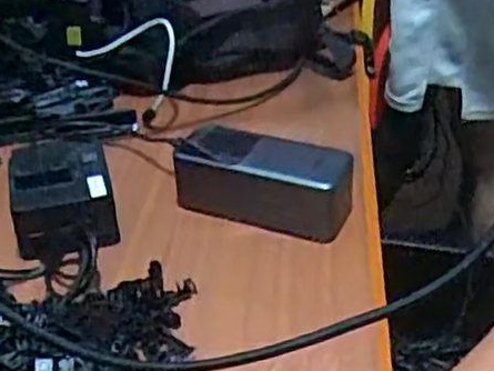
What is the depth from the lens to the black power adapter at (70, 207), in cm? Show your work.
Opposite edges: (63, 140), (63, 254)
True size across the line of sight ≈ 8.3 cm
Apparent size = 254 - 140 = 114 px
Focal length ≈ 770 px
Distance = focal length * true size / apparent size = 770 * 8.3 / 114 = 56.1 cm
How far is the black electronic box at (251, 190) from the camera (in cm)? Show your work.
Opposite edges: (173, 164), (351, 200)
True size across the line of sight ≈ 13.8 cm
Apparent size = sqrt((351 - 173)^2 + (200 - 164)^2) = 182 px
Distance = focal length * true size / apparent size = 770 * 13.8 / 182 = 58.4 cm
